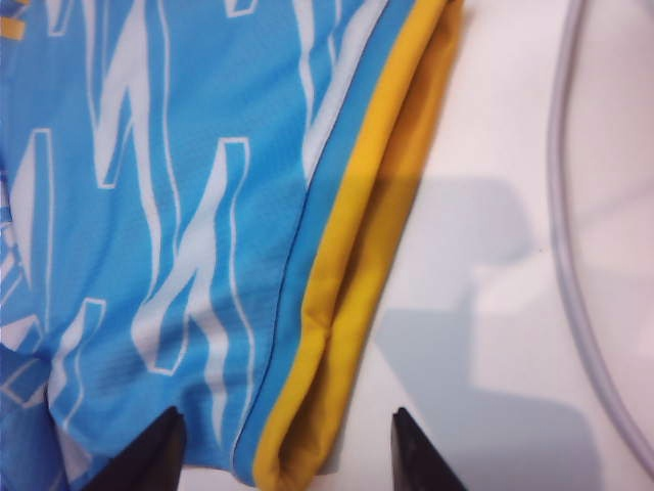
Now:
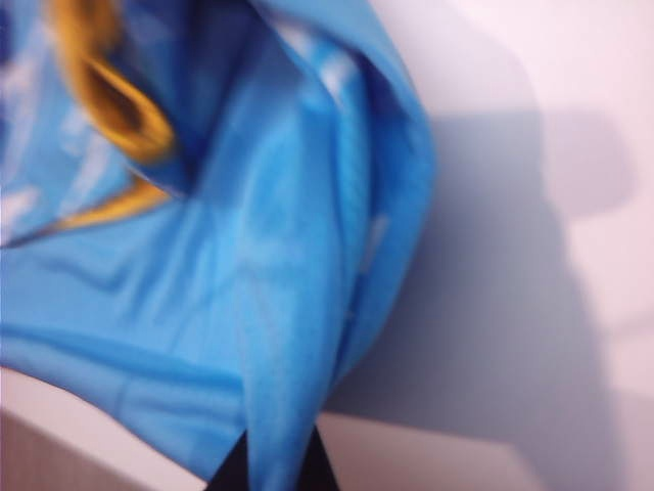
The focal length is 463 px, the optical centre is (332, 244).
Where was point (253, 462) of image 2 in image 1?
on the gripper
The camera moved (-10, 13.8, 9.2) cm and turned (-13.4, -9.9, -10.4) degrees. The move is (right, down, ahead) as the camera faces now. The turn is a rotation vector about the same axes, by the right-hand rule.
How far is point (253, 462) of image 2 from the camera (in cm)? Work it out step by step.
Same point in image 1: it moves with the camera, so can't triangulate
Depth by eye ≈ 8.0 cm
